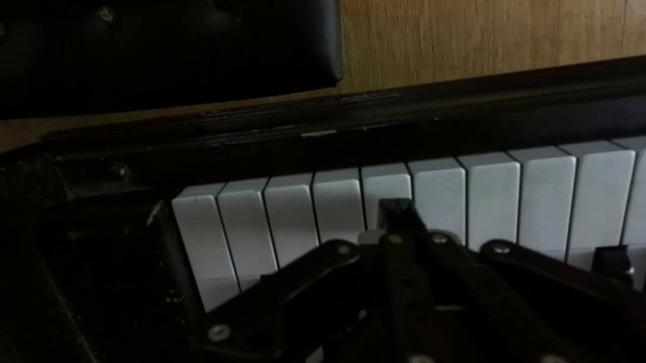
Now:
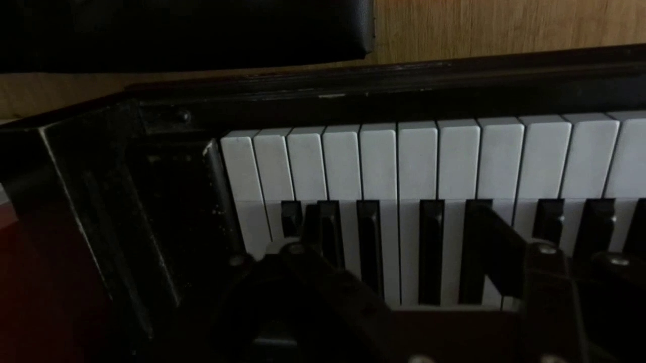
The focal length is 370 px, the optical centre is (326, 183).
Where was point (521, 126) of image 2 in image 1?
[571, 158]
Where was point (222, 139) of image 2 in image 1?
[174, 200]
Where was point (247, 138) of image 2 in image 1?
[209, 197]
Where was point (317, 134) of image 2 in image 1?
[304, 185]
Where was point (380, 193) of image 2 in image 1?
hidden
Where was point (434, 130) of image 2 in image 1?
[460, 170]
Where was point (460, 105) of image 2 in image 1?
[485, 135]
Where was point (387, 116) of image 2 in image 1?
[392, 155]
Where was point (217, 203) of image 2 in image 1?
[172, 288]
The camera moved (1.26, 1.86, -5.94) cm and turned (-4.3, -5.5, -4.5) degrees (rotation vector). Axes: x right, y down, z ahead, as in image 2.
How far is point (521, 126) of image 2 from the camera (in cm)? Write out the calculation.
Same point in image 1: (571, 158)
Lens distortion: small
Corrected for the turn = (571, 158) rotated by (4.3, 5.5, 4.5) degrees = (630, 149)
Disparity in x = 630 - 521 = 109 px
Pixels from centre = 630 - 326 = 304 px
Depth = (focal length * move right - pixels from centre * move ahead) / disparity = (370 * 1.26 - 304 * (-5.94)) / 109 = (466.2 - (-1805.76)) / 109 = 2271.96 / 109 = 20.8 cm
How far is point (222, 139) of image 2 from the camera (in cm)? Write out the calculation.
Same point in image 1: (174, 200)
Lens distortion: small
Corrected for the turn = (174, 200) rotated by (4.3, 5.5, 4.5) degrees = (214, 162)
Disparity in y = 162 - 139 = 23 px
Pixels from centre = 162 - 183 = -21 px
Depth = (focal length * move down - pixels from centre * move ahead) / disparity = (370 * 1.86 - (-21) * (-5.94)) / 23 = (688.2 - 124.74) / 23 = 563.46 / 23 = 24.5 cm
